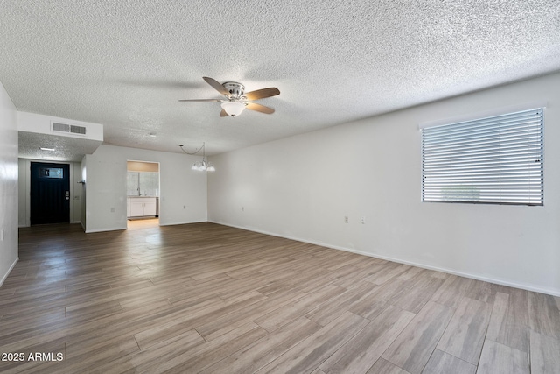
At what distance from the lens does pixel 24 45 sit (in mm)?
2039

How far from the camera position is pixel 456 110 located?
3221 millimetres

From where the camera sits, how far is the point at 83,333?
1.86 metres

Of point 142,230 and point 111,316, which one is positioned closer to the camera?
point 111,316

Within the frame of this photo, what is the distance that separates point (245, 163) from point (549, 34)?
6.09 m

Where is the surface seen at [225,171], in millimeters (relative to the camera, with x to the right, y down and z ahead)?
(-1859, -536, 7816)

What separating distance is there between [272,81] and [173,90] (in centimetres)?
131

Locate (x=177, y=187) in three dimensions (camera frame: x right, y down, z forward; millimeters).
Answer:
(-3576, 0, 7996)

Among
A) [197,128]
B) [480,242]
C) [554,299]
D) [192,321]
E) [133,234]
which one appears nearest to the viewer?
[192,321]

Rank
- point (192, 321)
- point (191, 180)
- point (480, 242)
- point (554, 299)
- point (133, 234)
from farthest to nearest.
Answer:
1. point (191, 180)
2. point (133, 234)
3. point (480, 242)
4. point (554, 299)
5. point (192, 321)

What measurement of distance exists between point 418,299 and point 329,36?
2.77m

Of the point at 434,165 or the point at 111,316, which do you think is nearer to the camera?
the point at 111,316

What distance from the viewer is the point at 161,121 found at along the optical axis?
14.2 feet

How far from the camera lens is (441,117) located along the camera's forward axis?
3.34m

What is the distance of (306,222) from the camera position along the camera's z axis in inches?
206

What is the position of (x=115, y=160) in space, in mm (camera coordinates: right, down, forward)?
(-4848, -776, 6793)

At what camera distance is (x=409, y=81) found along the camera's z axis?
2.74 m

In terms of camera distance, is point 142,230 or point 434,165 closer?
point 434,165

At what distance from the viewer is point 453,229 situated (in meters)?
3.24

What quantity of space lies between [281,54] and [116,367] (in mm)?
2768

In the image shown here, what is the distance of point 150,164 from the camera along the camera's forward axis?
9820mm

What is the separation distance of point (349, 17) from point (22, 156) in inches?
372

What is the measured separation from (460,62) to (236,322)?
3.34 metres
